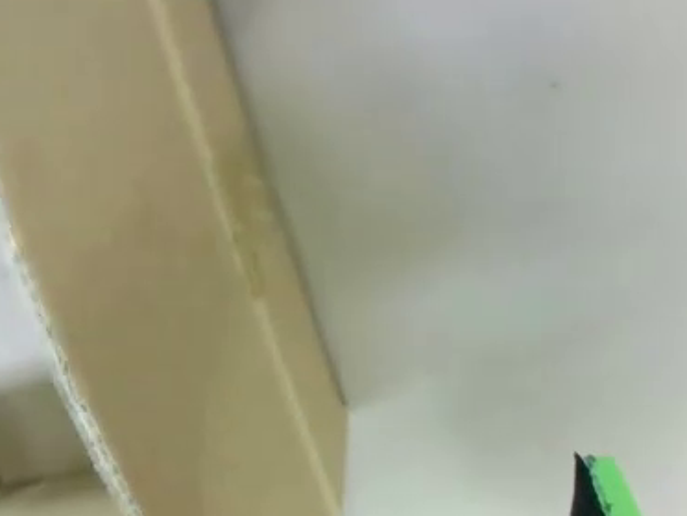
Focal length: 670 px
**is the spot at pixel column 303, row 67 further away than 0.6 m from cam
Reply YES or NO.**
NO.

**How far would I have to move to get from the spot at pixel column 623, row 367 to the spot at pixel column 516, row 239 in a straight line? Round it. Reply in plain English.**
Looks like 0.09 m.

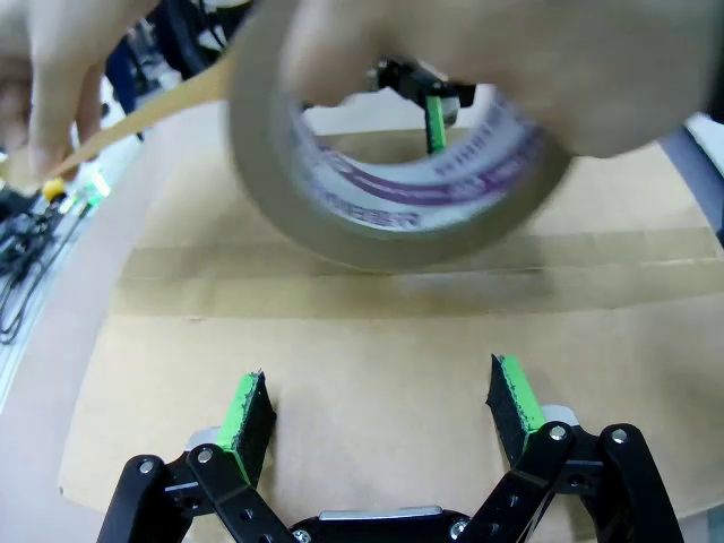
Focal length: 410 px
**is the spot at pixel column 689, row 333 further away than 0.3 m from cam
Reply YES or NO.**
NO.

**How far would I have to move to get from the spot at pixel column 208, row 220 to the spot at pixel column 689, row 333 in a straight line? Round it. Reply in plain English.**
Looks like 0.25 m.

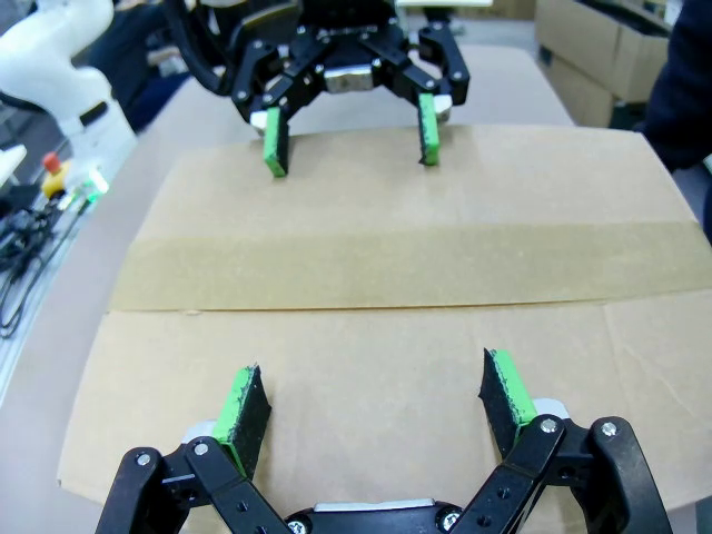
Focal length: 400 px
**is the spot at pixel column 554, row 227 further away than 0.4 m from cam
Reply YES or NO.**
NO.

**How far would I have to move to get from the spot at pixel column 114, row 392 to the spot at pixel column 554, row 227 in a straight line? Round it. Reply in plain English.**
Looks like 0.22 m.

